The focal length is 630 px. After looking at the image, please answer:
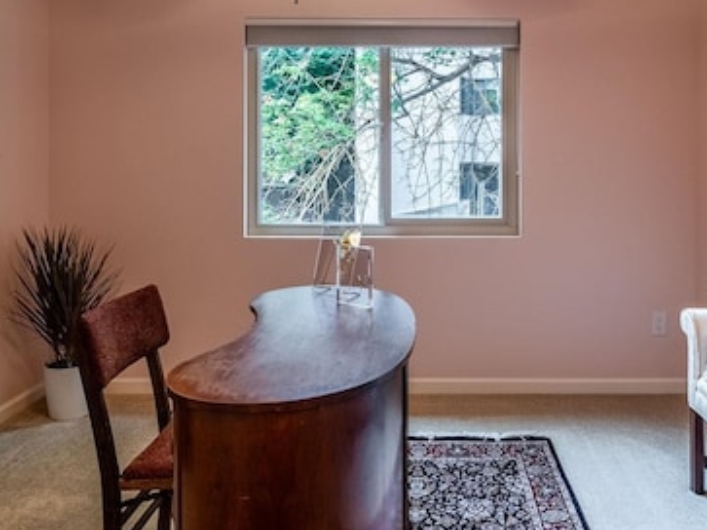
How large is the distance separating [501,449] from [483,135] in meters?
1.67

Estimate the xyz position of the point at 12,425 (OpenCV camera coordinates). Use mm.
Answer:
(-1641, 768, 3221)

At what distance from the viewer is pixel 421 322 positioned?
3501 mm

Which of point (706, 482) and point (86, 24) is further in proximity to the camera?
point (86, 24)

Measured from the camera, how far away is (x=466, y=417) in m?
3.20

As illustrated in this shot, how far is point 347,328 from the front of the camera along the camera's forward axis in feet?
5.90

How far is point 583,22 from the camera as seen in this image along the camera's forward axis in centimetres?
325

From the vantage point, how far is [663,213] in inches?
132

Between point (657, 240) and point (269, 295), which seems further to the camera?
point (657, 240)

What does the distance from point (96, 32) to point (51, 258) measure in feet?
4.14

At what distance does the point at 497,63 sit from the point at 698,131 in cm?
115

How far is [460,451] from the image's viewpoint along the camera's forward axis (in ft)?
9.18

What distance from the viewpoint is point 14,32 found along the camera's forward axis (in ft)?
10.4

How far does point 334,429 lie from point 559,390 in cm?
251

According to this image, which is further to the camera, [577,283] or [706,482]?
[577,283]

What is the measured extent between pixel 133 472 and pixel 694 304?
9.77ft

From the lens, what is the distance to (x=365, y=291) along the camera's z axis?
7.34ft

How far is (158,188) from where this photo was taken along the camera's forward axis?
3.49m

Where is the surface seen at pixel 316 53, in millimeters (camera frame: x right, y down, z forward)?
(-201, -1182, 3465)

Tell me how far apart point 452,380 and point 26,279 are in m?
2.31

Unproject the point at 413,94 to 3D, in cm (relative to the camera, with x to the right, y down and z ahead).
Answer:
(34, -96, 346)
